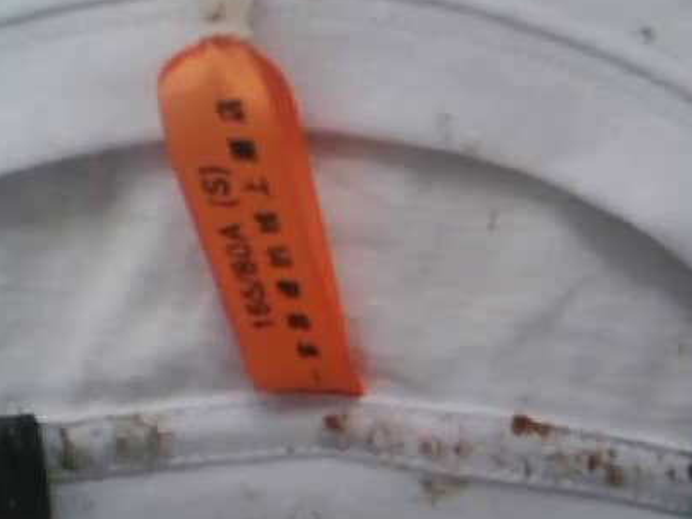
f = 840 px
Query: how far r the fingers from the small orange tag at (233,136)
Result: 5.8 cm
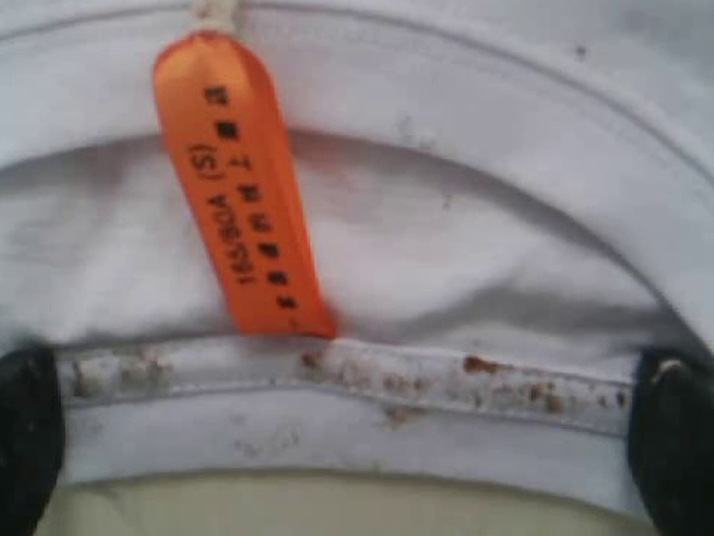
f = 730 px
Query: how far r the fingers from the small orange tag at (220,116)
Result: 5.7 cm
